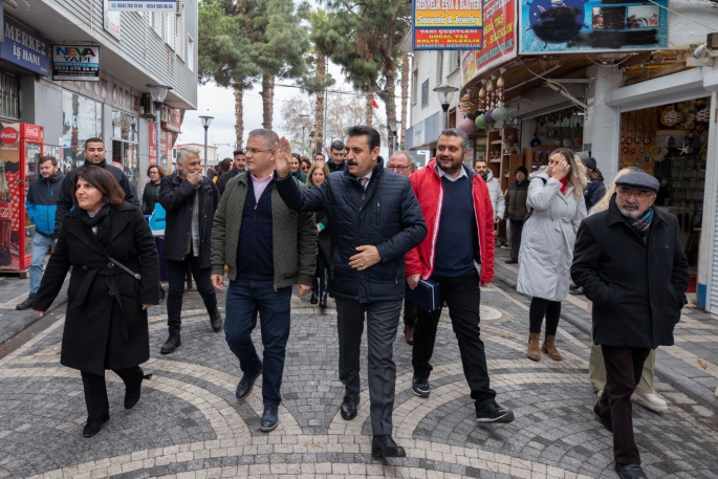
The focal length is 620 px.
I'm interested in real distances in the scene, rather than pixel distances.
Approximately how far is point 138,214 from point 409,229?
1813mm

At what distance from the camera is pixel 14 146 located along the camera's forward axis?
9117mm

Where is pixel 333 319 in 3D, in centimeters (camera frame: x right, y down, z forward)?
(-29, 90, 709)

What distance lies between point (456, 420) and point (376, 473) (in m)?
0.96

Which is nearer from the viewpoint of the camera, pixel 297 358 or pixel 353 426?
pixel 353 426

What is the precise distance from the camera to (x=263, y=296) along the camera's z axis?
4039 mm

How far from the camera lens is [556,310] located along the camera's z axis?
18.7 feet

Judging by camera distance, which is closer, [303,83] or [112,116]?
[112,116]

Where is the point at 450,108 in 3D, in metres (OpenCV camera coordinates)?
(3.00, -4.31, 20.56)

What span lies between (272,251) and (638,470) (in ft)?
8.20

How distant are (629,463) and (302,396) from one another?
2234mm

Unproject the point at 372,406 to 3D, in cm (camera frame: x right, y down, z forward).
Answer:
(8, 99, 372)

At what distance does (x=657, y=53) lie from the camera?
9.40m

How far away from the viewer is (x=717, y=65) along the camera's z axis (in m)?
7.57

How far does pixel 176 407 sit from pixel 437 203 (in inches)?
91.3

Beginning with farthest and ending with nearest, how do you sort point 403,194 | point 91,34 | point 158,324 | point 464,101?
point 464,101 > point 91,34 > point 158,324 > point 403,194

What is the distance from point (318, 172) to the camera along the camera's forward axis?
25.0ft

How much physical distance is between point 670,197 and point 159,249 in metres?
8.80

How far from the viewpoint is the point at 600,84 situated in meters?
10.6

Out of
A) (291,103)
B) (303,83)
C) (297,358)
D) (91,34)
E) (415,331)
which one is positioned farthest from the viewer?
(291,103)

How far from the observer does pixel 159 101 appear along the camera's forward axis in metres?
15.3

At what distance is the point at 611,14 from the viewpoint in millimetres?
9320

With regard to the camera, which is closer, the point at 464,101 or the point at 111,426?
the point at 111,426
